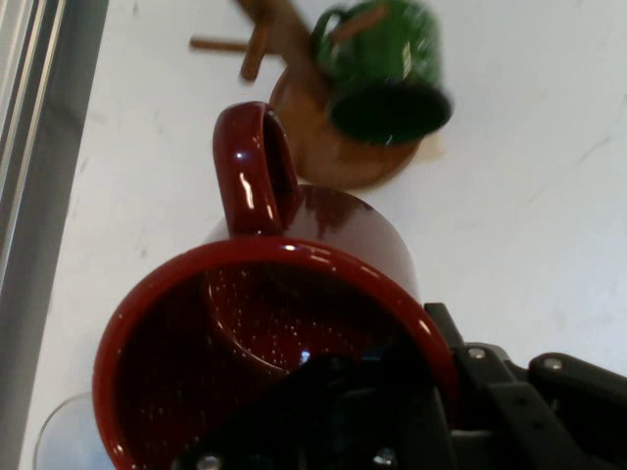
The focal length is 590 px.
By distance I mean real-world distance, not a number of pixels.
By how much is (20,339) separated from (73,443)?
0.453ft

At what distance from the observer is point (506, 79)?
0.503m

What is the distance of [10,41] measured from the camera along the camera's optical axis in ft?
1.977

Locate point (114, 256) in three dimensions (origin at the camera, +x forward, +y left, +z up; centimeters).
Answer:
(59.0, 19.8, -2.2)

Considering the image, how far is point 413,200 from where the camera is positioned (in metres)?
0.507

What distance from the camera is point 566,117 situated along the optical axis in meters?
0.481

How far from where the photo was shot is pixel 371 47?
388mm

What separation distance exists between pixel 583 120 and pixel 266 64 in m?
0.290

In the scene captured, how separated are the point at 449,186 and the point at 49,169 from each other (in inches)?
16.28

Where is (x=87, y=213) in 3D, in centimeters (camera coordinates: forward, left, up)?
(61.0, 23.2, 2.1)

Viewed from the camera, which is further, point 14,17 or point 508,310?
point 14,17

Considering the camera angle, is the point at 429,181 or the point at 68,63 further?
the point at 68,63

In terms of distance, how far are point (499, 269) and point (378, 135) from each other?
144 mm

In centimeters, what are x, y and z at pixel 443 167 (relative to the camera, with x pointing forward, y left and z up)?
(50.5, -11.0, 5.7)

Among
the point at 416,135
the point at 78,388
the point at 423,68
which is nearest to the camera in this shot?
the point at 423,68

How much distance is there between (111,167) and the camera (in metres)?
0.612

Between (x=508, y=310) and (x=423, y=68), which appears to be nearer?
(x=423, y=68)

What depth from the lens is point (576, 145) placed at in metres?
0.474

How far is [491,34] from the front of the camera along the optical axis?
0.515 meters

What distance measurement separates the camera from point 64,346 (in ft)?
1.924

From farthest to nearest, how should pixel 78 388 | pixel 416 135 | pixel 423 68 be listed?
pixel 78 388 > pixel 416 135 > pixel 423 68

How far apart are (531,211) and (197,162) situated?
312 millimetres

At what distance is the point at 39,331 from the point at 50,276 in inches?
2.19
